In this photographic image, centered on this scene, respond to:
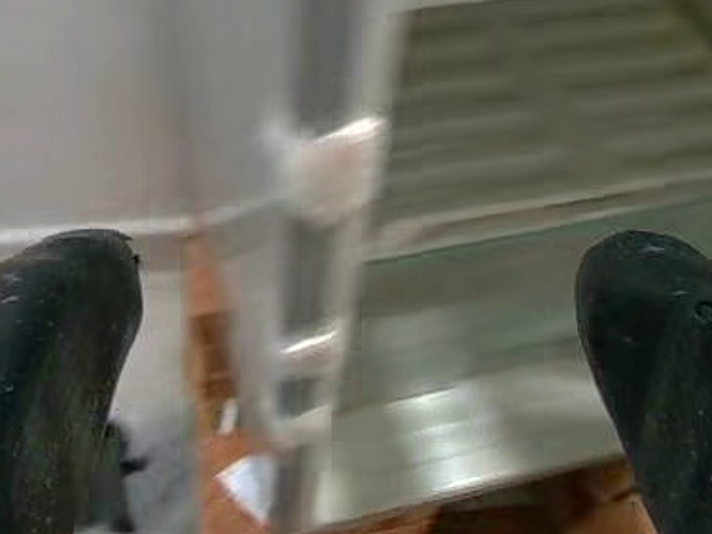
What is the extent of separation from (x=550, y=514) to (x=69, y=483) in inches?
32.32

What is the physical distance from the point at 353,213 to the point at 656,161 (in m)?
0.289

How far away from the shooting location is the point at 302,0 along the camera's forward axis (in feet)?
0.659

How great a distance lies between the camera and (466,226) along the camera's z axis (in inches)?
17.88

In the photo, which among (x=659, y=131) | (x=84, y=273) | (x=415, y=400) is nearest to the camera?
(x=84, y=273)

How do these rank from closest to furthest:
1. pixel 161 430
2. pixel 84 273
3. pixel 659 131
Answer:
1. pixel 84 273
2. pixel 659 131
3. pixel 161 430

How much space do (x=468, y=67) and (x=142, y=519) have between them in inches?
22.61

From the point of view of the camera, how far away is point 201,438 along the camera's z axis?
833mm

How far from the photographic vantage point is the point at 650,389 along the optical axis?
87mm

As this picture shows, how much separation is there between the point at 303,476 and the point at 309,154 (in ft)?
0.961

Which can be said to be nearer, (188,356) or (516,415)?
(516,415)

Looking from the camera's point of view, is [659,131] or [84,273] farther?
[659,131]

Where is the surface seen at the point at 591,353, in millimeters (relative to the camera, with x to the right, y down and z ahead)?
(30, 11, 102)

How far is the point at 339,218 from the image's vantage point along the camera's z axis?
27.7 cm

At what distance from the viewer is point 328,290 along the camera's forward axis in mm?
319

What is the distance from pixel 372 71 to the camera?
22.8 centimetres

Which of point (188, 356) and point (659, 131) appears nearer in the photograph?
point (659, 131)

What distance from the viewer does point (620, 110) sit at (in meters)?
0.513

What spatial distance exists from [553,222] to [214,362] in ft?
1.462

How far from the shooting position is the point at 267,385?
16.00 inches

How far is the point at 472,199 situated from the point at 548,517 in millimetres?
499

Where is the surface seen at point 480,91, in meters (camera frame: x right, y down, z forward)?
(0.081, -0.115, 0.510)

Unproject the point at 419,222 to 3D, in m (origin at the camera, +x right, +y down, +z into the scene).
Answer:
(0.036, -0.026, 0.447)
